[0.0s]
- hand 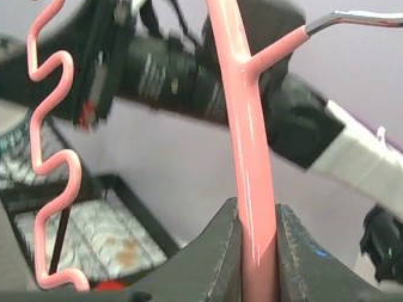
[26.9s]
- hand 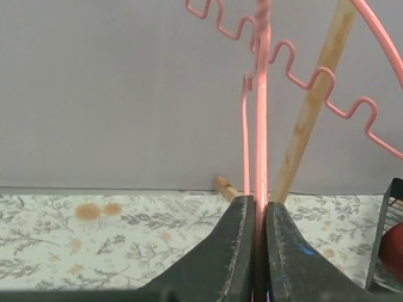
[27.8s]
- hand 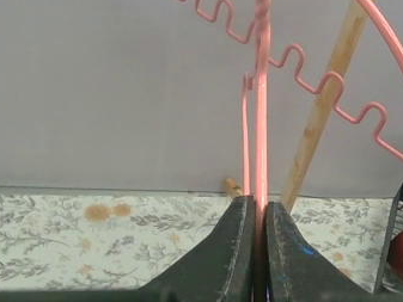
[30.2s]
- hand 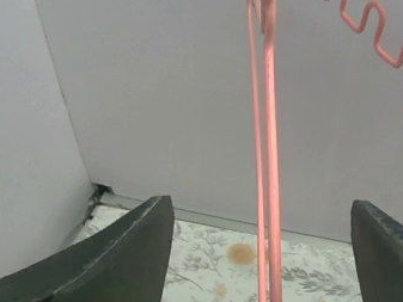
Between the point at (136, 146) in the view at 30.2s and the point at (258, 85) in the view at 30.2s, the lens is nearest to the point at (258, 85) in the view at 30.2s.
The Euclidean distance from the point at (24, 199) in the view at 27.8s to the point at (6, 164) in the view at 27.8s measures 3 in.
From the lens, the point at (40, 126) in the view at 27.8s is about 31 in away.
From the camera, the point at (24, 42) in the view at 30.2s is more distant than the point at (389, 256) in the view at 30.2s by 19 in.
